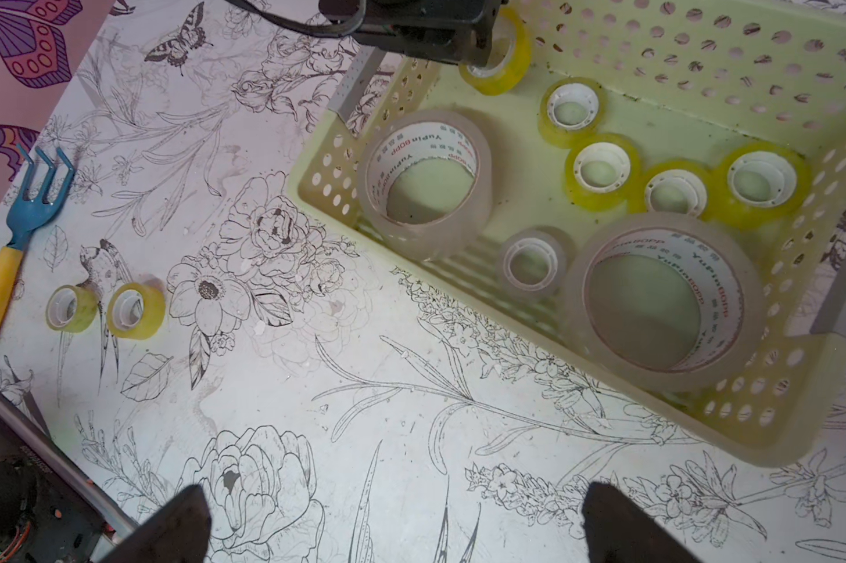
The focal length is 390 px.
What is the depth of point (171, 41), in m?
0.44
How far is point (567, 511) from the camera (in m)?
0.25
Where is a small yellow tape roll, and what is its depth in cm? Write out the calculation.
Location: (134, 316)
Opposite edges: (108, 306), (163, 317)
Span in pixels = √((163 − 108)² + (317 − 306)²) = 56 px
Physical span ≈ 5.3 cm
Depth = focal length × physical span ÷ span in pixels = 390 × 5.3 ÷ 56 = 36.9 cm
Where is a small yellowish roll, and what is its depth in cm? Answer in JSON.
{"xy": [603, 173], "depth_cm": 28.6}
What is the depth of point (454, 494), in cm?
27.1
